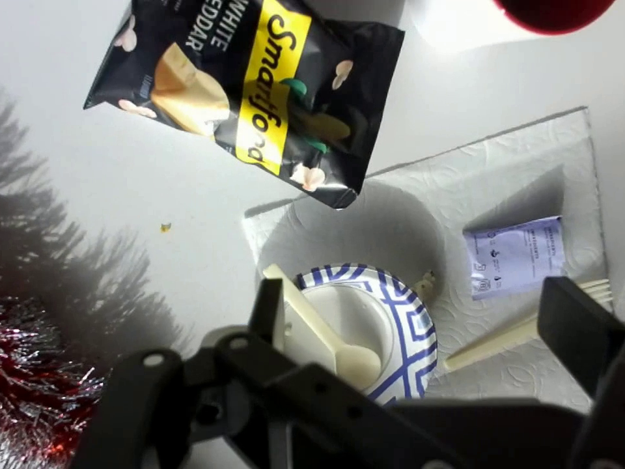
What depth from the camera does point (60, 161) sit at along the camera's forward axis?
31.4cm

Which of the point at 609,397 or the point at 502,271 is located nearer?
the point at 609,397

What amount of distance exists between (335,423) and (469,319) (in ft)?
1.088

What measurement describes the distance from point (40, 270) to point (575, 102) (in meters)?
0.408

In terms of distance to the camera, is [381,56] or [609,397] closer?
[609,397]

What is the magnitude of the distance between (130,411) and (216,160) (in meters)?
0.255

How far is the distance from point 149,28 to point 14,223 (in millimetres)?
160

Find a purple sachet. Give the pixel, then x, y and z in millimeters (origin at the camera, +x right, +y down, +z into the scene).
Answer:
(516,256), at (157, 17, 364)

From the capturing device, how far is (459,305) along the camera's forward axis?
15.09 inches

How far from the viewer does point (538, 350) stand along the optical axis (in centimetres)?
40.5

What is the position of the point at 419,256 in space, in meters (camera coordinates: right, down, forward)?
(0.083, 0.018, 0.369)

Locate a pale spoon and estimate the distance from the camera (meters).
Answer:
(359, 365), 0.371 meters

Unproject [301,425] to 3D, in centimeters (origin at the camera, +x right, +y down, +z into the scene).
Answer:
(-0.2, 3.5, 8.7)

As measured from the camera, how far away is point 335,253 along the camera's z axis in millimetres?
358

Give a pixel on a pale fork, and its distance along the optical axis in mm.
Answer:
(502, 337), 393 mm

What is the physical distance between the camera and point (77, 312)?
1.113 ft

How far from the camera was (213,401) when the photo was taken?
0.114 metres

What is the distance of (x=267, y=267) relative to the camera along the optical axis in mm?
352

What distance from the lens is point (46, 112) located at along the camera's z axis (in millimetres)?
306

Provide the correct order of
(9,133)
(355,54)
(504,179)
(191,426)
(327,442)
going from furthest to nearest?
(504,179) > (9,133) > (355,54) > (191,426) > (327,442)
